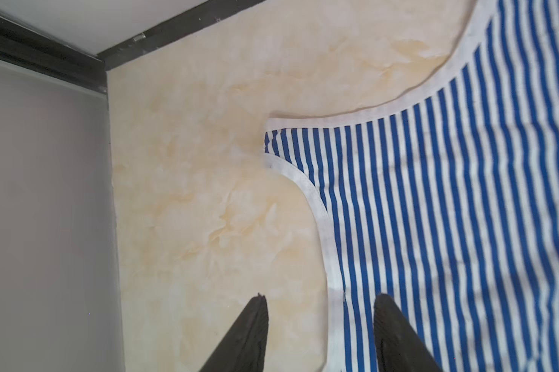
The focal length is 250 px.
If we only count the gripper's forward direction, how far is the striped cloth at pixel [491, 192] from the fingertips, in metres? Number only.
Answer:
0.096
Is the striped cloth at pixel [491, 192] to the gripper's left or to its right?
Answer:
right
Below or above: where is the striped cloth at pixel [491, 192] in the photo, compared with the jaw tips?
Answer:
above
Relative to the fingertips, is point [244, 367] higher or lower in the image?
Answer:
lower
